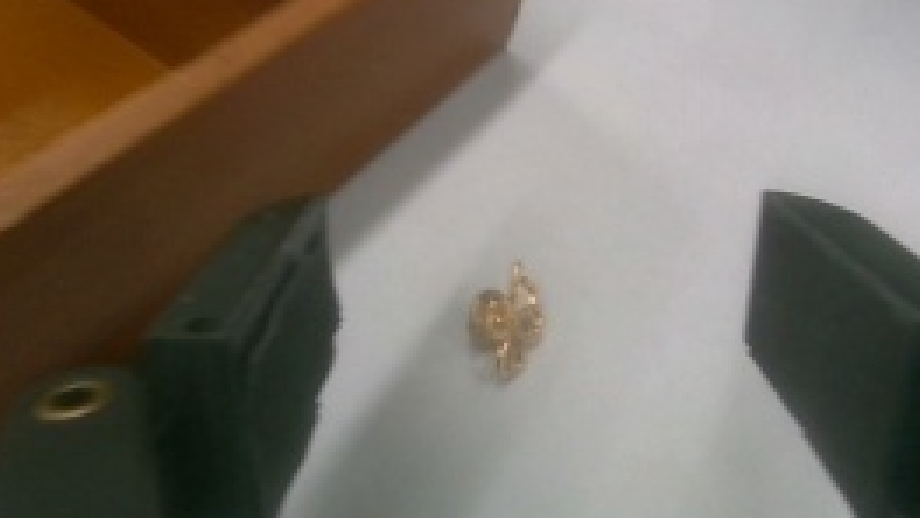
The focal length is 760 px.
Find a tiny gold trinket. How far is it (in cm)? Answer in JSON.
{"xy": [508, 320], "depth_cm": 14.7}
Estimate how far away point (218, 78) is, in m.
0.112
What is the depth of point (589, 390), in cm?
14.6
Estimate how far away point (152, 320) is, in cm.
12.1
